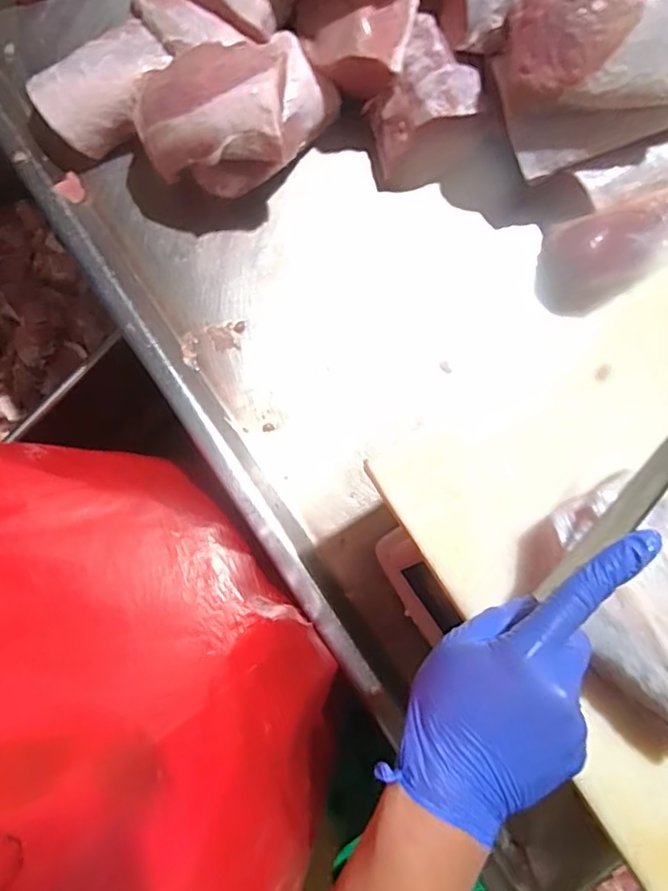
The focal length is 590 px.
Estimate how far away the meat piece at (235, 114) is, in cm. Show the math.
Opposite edges: (148, 161), (312, 67)
Actual size: about 20.2 cm
Apparent size = sqrt((312 - 148)^2 + (161 - 67)^2) = 189 px
Depth = focal length * actual size / apparent size = 590 * 20.2 / 189 = 63.1 cm
